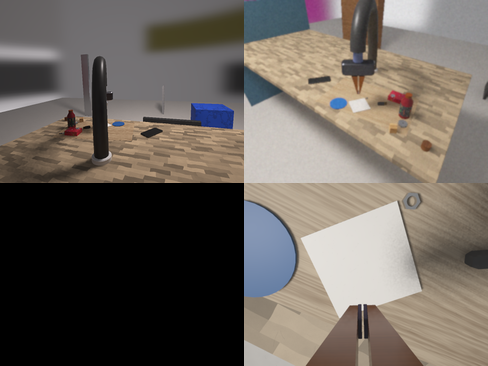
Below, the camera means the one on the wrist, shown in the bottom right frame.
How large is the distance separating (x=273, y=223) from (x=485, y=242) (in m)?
0.20

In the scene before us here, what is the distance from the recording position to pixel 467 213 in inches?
6.58

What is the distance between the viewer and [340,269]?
0.18 metres

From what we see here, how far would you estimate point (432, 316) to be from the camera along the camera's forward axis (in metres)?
0.20

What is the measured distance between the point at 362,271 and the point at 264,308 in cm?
11.4

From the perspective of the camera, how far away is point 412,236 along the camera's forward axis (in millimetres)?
172

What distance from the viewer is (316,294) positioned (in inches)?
7.45

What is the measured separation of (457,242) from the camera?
0.18 m

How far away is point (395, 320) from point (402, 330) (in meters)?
0.02

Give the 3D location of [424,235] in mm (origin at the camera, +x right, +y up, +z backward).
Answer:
(55, 36, -172)

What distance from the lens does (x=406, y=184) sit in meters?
0.16

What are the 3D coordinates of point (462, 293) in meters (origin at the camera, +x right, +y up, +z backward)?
(0.102, -0.020, -0.196)

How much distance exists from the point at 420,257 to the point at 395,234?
3.5 cm

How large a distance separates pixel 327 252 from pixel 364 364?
14.8 cm

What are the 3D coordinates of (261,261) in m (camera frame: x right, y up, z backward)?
(-0.099, 0.012, -0.170)

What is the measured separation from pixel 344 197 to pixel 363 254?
0.05m

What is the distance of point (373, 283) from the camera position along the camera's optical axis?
7.18 inches

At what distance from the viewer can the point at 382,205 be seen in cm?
16.1
